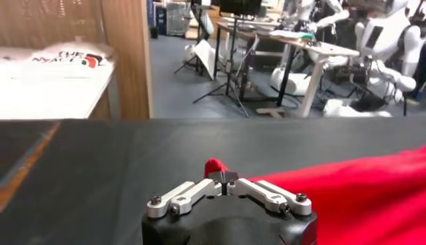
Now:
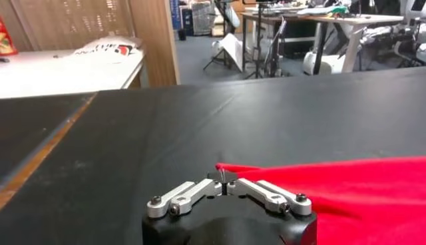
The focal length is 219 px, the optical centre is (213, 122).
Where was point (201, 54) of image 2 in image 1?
[172, 56]
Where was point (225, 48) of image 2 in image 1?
[198, 55]
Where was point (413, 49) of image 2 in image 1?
[364, 81]
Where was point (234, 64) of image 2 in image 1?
[206, 71]
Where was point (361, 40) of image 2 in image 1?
[324, 66]
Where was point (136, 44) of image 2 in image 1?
[106, 55]
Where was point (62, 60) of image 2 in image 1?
[16, 69]
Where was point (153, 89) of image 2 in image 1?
[125, 123]
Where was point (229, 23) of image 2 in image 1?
[203, 30]
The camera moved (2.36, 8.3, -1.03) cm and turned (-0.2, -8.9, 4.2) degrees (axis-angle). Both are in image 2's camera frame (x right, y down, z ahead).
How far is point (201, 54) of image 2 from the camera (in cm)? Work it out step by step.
Match in image 1: (172, 56)
Lens distortion: small
With the camera's turn undone = (172, 56) rotated by (0.2, 8.9, -4.2) degrees = (202, 58)
Shift in y = 58 − 54 = 4 px, too small to triangulate
Depth by eye ≈ 412.0 cm
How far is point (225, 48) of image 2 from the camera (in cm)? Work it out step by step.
Match in image 1: (198, 55)
Lens distortion: small
With the camera's turn undone = (198, 55) rotated by (0.2, 8.9, -4.2) degrees = (227, 54)
Shift in y = 54 − 48 = 6 px, too small to triangulate
Depth by eye ≈ 297.4 cm
